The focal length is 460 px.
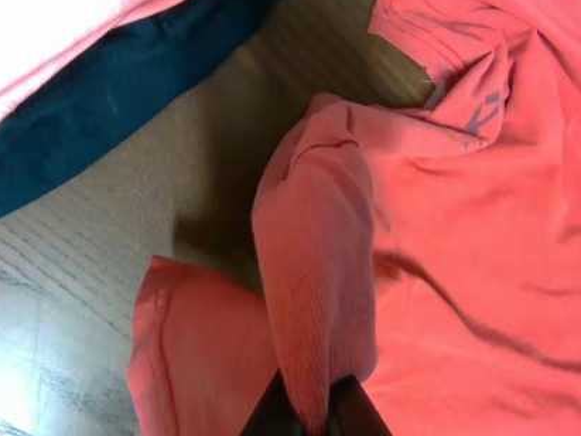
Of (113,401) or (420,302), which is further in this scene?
(420,302)

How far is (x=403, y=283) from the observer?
0.300 m

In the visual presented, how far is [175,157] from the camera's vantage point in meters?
0.286

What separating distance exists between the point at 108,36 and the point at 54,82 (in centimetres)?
3.5

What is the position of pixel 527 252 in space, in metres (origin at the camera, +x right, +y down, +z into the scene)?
(0.184, 0.027, 0.344)

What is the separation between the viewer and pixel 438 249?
1.044 ft

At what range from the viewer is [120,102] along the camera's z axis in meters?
0.260

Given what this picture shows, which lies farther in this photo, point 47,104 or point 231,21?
point 231,21

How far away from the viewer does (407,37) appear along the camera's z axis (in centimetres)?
33.1

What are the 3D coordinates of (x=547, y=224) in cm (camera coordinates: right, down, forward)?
(20.1, 0.5, 34.6)

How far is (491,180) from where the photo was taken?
12.98 inches

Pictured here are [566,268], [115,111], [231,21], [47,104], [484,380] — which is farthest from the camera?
[566,268]

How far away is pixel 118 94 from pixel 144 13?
61mm

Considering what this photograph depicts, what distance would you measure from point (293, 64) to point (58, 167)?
159mm

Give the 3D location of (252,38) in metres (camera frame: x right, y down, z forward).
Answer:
(-0.024, -0.117, 0.301)

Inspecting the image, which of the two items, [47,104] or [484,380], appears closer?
[47,104]

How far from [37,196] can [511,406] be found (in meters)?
0.344

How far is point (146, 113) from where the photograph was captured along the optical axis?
0.890 feet

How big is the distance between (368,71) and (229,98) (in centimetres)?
10.4

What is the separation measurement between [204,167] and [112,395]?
0.146 metres

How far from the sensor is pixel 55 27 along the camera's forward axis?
0.174 m

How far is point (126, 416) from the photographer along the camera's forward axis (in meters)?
0.277

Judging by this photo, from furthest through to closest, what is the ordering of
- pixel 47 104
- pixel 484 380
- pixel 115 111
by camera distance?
pixel 484 380 > pixel 115 111 > pixel 47 104
